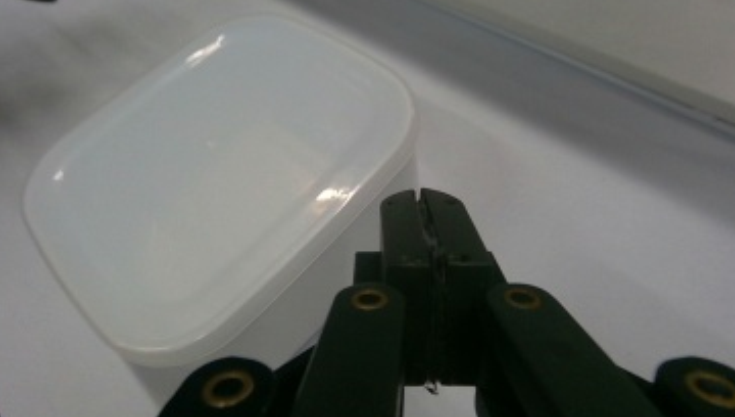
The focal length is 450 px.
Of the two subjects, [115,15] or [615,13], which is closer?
[615,13]

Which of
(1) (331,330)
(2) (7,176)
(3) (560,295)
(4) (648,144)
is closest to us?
(1) (331,330)

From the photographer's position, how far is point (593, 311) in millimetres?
164

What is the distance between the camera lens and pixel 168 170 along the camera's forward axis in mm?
153

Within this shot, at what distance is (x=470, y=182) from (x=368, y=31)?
12.7cm

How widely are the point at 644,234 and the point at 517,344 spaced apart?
0.481 feet

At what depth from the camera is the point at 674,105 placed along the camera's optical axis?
0.20 m

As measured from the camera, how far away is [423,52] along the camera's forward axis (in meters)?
0.25

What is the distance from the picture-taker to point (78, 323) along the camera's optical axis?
204 mm

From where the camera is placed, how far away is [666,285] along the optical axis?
6.44 inches

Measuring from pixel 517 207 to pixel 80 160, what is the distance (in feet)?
0.57

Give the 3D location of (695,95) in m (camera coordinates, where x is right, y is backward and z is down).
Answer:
(0.143, -0.188, -0.050)

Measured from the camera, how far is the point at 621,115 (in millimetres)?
205

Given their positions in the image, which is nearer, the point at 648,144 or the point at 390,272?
the point at 390,272

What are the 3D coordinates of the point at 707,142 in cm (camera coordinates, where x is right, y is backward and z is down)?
(15.0, -18.9, -2.9)

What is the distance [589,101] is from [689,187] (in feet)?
0.20

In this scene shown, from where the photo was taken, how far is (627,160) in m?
0.19

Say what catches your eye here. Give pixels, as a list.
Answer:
- box [225,172]
